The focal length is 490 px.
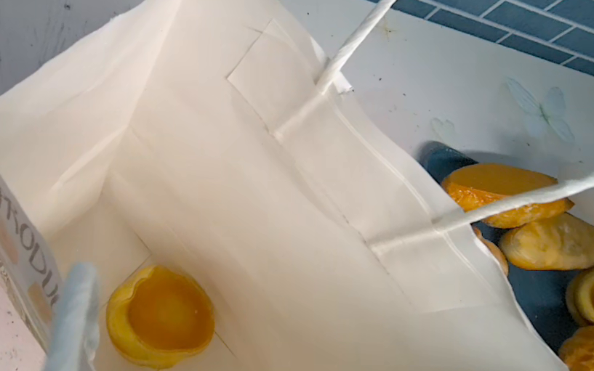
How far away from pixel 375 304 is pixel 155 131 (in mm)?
137

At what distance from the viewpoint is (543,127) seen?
747mm

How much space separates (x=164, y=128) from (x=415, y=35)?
504 millimetres

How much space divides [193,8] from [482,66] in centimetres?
61.5

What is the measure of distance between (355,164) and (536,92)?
0.659 m

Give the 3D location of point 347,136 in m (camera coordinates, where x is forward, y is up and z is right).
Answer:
(0.184, 0.016, 0.016)

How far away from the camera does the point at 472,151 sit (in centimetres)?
65.7

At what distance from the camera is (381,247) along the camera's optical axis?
20.6cm

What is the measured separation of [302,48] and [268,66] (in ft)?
0.048

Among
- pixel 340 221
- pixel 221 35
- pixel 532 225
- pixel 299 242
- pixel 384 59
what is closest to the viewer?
pixel 221 35

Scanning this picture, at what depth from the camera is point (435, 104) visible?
654 mm

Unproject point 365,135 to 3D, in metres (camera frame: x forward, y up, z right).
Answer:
(0.183, 0.016, 0.021)

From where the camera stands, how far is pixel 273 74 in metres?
0.186

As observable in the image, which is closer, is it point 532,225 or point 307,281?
point 307,281

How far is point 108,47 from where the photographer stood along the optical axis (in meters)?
0.168

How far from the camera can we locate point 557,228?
0.602 m

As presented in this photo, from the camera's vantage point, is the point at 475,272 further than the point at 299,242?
No

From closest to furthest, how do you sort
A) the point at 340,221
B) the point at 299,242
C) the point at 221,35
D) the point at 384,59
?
the point at 221,35 < the point at 340,221 < the point at 299,242 < the point at 384,59

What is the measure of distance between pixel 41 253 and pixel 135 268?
263mm

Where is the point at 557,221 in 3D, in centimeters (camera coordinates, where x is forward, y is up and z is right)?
(60.5, -3.7, 26.5)

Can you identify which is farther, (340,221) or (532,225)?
(532,225)

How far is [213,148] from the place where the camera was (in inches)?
9.26

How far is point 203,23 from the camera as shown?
0.612ft
